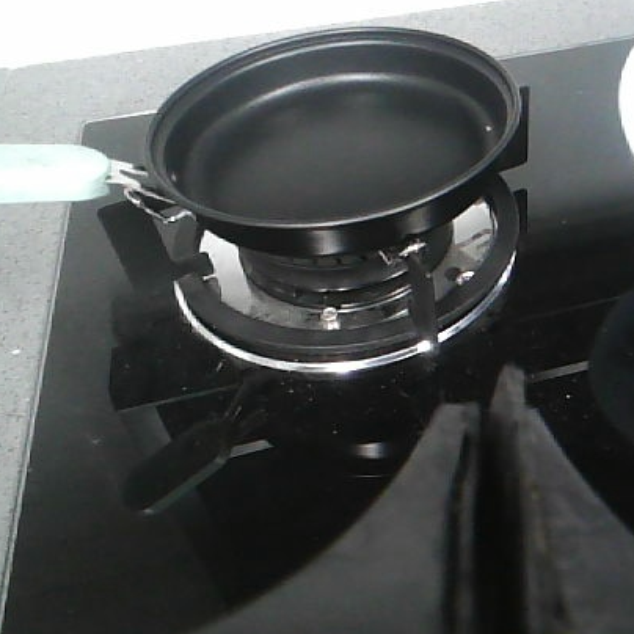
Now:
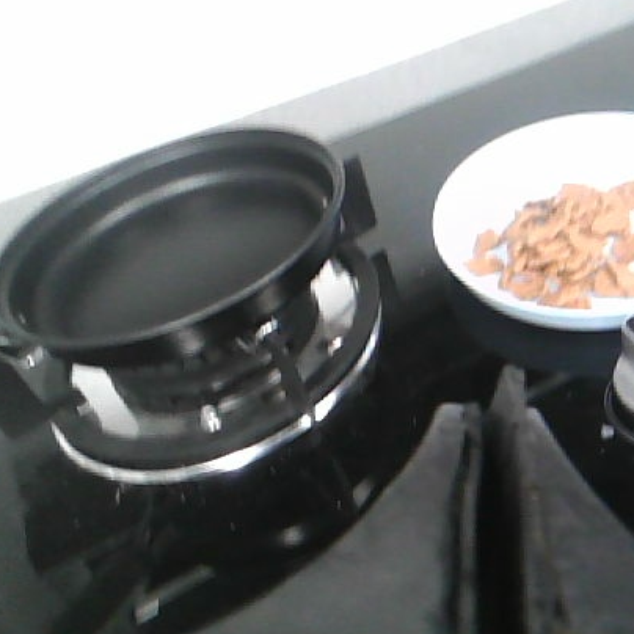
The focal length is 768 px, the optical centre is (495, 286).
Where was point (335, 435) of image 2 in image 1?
[448, 368]
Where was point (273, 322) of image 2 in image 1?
[420, 244]
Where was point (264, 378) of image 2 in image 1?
[391, 291]
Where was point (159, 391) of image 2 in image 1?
[285, 279]
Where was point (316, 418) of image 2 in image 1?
[436, 346]
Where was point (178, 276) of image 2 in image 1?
[329, 170]
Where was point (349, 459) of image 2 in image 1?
[458, 396]
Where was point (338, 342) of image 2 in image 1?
[468, 275]
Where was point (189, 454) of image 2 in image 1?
[302, 350]
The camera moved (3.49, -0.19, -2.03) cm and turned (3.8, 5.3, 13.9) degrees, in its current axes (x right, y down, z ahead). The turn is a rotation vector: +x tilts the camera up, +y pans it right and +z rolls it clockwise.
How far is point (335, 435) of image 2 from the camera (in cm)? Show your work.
In image 1: (448, 368)
Lens distortion: small
Without the rotation = (448, 368) rotated by (-3.8, -5.3, -13.9) degrees = (404, 438)
Shift in x = 404 − 335 = 69 px
Pixels from centre = 404 − 495 = -91 px
Depth = (focal length × move right − pixels from centre × move ahead) / shift = (768 × 3.49 − (-91) × (-2.03)) / 69 = (2680.32 − 184.73) / 69 = 2495.59 / 69 = 36.2 cm
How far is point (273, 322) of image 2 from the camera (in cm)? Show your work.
In image 1: (420, 244)
Lens distortion: small
Without the rotation = (420, 244) rotated by (-3.8, -5.3, -13.9) degrees = (346, 322)
Shift in x = 346 − 273 = 73 px
Pixels from centre = 346 − 495 = -149 px
Depth = (focal length × move right − pixels from centre × move ahead) / shift = (768 × 3.49 − (-149) × (-2.03)) / 73 = (2680.32 − 302.47) / 73 = 2377.85 / 73 = 32.6 cm
